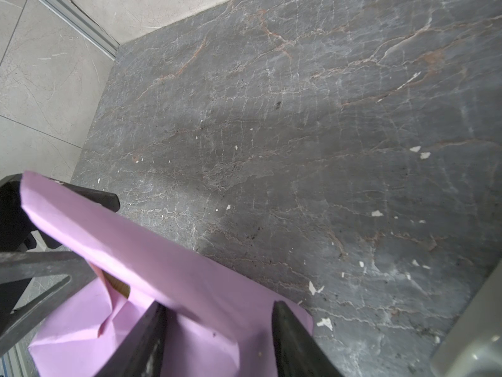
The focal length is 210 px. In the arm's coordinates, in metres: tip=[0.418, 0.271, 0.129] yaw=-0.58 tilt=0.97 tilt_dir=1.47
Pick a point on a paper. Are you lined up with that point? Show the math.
Paper: pixel (219, 340)
Going straight down, the gripper lands at: (218, 309)
Error right in the image ≈ 0.011 m
Error up in the image ≈ -0.007 m
Image right, in the arm's axes = (cos(yaw), sin(yaw)) = (cos(-0.58), sin(-0.58)) = (0.836, -0.548)
Image up, in the arm's axes = (-sin(yaw), cos(yaw)) = (0.548, 0.836)
Move = error right × image right + error up × image up = 0.011 × (0.836, -0.548) + (-0.007) × (0.548, 0.836) = (0.005, -0.012) m
Target = tip + move = (0.418, 0.271) + (0.005, -0.012) = (0.423, 0.259) m
Length of the move = √(0.005² + (-0.012)²) = 0.013 m
Lined up (within 0.02 m)? 0.013 < 0.02, so yes
